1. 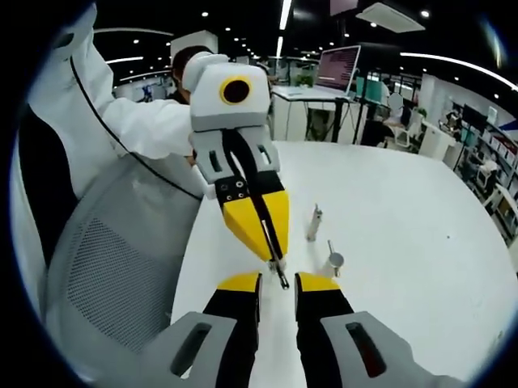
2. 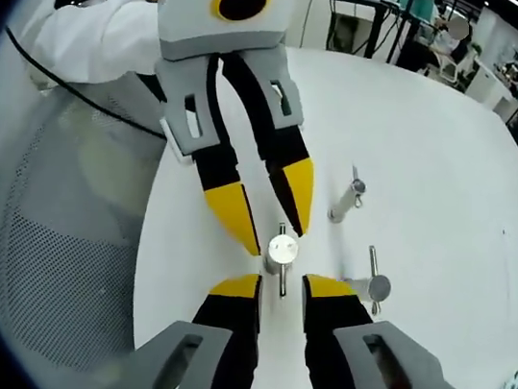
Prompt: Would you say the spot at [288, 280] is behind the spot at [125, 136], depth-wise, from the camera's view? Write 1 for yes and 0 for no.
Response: 0

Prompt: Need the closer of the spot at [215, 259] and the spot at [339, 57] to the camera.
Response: the spot at [215, 259]

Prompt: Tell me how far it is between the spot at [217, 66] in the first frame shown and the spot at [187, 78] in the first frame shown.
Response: 40 mm

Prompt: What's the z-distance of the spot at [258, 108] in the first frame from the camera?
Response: 147 mm

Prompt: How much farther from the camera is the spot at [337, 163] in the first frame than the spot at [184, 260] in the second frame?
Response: 297 mm

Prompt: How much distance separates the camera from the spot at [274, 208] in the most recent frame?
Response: 209 mm

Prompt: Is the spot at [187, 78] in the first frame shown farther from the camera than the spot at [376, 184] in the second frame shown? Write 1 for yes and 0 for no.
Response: 0

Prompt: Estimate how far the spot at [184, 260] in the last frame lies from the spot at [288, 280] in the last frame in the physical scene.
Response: 103 mm

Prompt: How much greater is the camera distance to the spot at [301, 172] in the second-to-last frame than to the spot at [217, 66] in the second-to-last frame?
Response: 333 mm

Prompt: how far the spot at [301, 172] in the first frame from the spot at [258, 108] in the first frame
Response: 308 mm

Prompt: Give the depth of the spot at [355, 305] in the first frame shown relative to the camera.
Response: 185 mm

